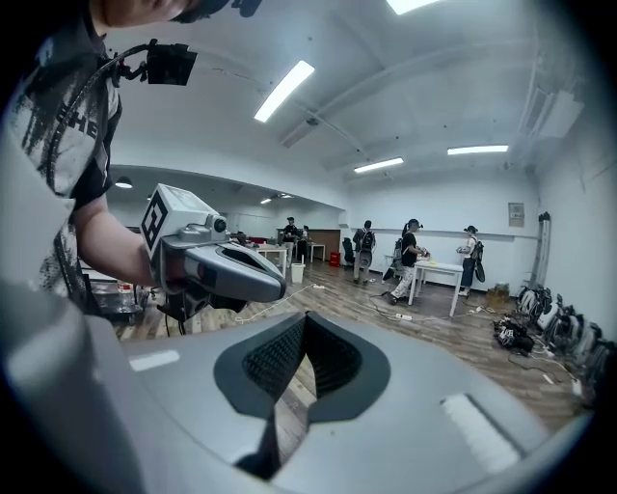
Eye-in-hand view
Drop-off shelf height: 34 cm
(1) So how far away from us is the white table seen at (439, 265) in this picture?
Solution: 1.96 metres.
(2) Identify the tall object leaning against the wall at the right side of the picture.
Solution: It looks like a folded metal ladder.
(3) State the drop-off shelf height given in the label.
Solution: The drop-off shelf height is 34 cm.
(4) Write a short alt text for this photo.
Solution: A wide-angle view from a gripper shows a person holding a similar device in a white-walled room where others stand near tables.
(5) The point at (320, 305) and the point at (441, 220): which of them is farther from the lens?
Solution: It's the point at (441, 220).
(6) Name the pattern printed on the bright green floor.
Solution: The floor is brown wood-look, not green.
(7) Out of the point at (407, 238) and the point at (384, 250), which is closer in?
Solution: It's the point at (407, 238).
